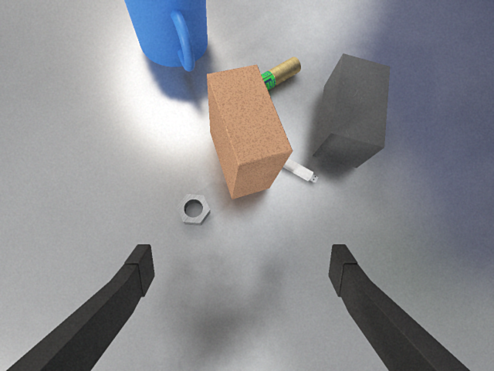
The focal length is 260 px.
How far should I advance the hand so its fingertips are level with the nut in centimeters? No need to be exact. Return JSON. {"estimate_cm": 9}
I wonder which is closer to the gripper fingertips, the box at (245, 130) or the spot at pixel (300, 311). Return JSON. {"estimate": "box at (245, 130)"}
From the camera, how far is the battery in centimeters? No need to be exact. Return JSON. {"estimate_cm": 28}
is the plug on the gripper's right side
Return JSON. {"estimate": true}
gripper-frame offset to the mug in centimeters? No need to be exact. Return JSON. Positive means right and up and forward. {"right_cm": -8, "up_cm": 15, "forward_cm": 16}
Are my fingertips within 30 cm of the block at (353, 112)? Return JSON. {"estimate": true}
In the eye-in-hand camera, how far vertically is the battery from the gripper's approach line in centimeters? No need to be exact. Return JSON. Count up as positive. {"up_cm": 12}
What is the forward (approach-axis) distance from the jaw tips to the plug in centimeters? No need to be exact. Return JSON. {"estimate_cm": 12}
